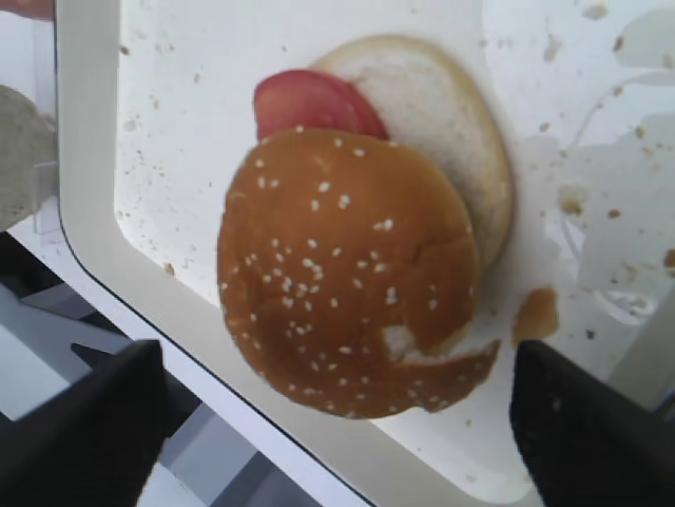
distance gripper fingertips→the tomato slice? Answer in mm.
83
